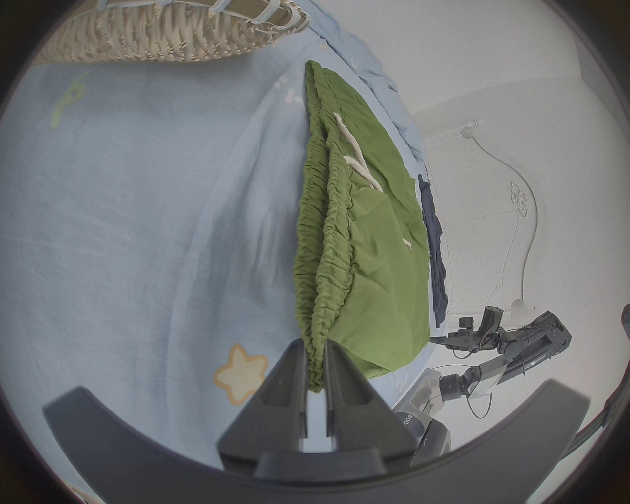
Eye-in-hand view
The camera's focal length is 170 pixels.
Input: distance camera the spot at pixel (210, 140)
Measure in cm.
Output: 8.7
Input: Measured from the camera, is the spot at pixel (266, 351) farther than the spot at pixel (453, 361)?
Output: No.
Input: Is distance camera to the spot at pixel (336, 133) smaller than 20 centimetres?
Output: Yes.
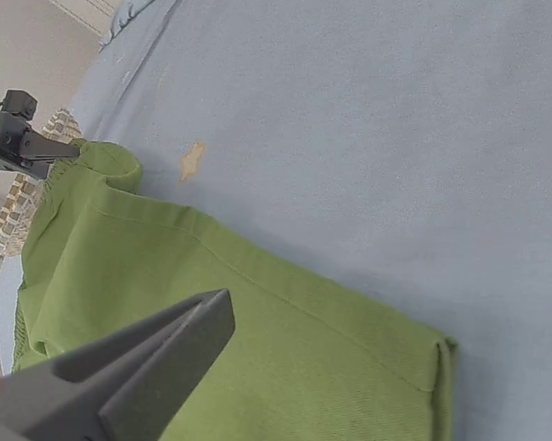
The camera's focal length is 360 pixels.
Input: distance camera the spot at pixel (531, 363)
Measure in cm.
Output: 9.0
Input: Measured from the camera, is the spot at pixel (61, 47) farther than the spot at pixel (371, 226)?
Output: Yes.
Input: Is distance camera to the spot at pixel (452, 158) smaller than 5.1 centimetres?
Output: No.
